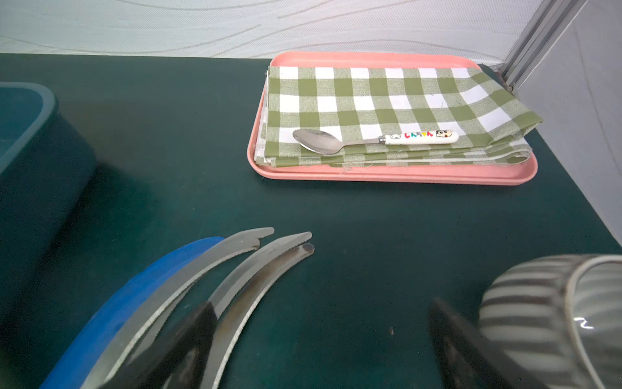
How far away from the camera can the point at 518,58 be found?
367 mm

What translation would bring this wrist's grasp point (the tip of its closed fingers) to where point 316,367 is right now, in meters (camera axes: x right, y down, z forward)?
(0.001, 0.064, 0.056)

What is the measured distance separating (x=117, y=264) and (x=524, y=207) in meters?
0.389

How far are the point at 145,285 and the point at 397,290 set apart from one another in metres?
0.204

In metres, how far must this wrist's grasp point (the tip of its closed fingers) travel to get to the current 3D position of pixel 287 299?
0.088

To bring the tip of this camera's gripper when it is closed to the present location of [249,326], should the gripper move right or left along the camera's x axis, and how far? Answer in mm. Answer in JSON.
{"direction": "left", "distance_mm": 49}

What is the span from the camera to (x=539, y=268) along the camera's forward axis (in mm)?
126

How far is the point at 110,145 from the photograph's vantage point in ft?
0.848

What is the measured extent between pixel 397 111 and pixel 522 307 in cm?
21.5

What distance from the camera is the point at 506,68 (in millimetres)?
388

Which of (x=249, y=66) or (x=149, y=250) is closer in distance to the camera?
(x=149, y=250)

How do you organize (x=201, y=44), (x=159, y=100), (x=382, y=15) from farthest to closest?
(x=201, y=44) > (x=382, y=15) > (x=159, y=100)

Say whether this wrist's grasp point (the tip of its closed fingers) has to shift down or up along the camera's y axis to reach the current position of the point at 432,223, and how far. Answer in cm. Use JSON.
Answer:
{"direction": "up", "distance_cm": 2.2}

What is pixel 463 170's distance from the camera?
0.784 feet

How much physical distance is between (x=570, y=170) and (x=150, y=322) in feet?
1.642

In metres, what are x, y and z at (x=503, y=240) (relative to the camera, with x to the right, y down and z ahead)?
(0.179, 0.043, 0.205)

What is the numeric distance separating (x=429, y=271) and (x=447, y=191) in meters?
0.089

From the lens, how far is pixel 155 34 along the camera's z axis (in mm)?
374

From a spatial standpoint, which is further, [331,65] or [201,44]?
[201,44]

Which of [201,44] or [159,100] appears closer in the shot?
[159,100]

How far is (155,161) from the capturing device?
24.6 centimetres

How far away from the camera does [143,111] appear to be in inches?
11.54

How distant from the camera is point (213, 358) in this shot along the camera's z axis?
0.151 m

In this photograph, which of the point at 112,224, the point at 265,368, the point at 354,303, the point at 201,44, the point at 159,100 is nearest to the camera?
the point at 265,368

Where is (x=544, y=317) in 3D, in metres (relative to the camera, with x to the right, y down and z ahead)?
(0.117, 0.060, 0.110)

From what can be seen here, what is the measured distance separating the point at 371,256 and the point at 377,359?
70 millimetres

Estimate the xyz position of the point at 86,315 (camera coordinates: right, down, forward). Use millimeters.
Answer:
(-172, 87, 164)
